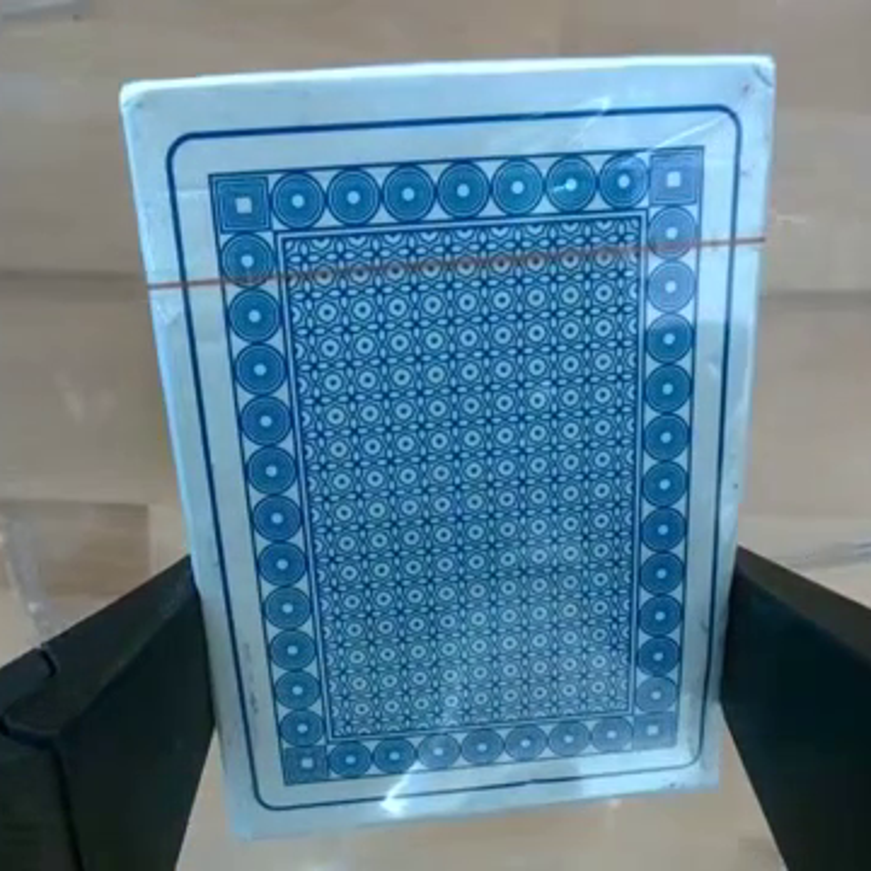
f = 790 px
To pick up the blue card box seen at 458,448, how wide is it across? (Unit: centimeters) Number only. 6.1
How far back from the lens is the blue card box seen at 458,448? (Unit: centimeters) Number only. 8.3
